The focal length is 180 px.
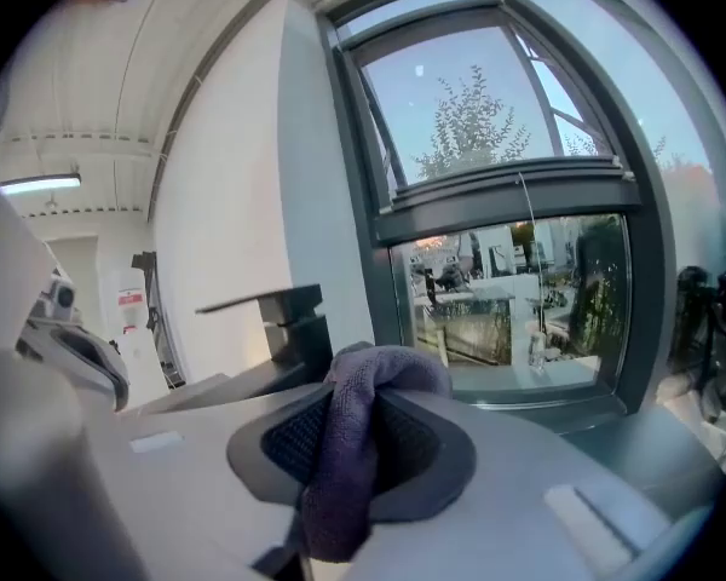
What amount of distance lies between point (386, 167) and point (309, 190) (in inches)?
10.74

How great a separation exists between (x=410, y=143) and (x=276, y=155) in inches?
16.71

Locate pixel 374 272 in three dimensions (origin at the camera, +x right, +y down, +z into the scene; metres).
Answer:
(0.030, -0.045, 0.469)

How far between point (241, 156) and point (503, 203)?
0.602 metres

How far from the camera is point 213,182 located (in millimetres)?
397

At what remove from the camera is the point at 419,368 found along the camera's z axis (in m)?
0.098

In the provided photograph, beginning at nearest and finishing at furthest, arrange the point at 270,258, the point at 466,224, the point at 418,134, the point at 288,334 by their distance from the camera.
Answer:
the point at 288,334 → the point at 270,258 → the point at 466,224 → the point at 418,134

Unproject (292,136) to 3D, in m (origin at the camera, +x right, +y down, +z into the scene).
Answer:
(-0.134, -0.298, 0.277)

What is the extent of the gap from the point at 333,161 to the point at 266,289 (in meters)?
0.339

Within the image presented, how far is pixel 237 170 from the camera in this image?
1.050 feet

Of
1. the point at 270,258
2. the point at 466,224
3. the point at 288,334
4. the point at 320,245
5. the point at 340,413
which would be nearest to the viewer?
the point at 340,413

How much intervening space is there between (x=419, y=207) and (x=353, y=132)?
0.305m

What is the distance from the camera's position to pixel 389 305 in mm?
530

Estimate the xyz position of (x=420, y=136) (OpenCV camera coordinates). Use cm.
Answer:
(18.0, -47.7, 45.6)

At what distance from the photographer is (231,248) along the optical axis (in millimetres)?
356

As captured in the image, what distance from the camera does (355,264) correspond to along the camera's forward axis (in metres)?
0.426

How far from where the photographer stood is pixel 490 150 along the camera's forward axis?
0.390 meters

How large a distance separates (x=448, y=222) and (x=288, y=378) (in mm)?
448

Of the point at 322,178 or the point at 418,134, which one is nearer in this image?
the point at 322,178

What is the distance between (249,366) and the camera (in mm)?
387

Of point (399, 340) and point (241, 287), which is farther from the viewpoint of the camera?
point (399, 340)

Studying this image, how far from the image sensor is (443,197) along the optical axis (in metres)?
0.397
